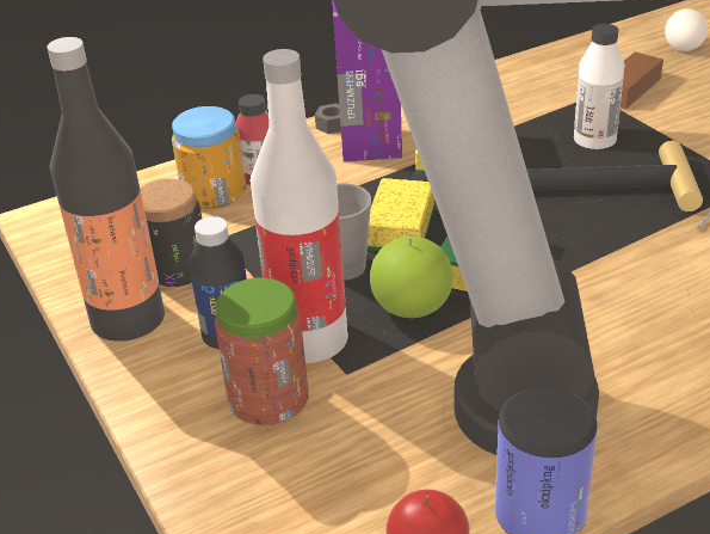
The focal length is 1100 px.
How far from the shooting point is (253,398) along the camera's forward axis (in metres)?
0.968

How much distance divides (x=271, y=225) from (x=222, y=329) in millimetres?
101

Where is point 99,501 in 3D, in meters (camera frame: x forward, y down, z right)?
(2.079, 0.441, -0.482)

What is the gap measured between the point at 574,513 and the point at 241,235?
0.536 metres

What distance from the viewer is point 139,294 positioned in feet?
3.534

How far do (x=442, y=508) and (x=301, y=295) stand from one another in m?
0.263

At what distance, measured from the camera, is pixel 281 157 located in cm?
94.0

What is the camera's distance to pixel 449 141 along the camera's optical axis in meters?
0.787

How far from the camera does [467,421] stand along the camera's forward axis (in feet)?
3.130

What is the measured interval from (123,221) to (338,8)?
39.4 cm

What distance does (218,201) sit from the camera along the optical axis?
1273 millimetres

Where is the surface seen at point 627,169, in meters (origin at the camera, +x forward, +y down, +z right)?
(1.259, -0.111, 0.310)

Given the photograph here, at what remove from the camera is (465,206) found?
820 mm

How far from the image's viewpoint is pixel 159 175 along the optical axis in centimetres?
135.0

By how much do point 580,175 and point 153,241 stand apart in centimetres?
48.7

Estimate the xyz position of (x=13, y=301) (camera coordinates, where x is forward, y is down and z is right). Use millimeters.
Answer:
(2589, 81, -798)

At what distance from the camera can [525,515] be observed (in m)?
0.849
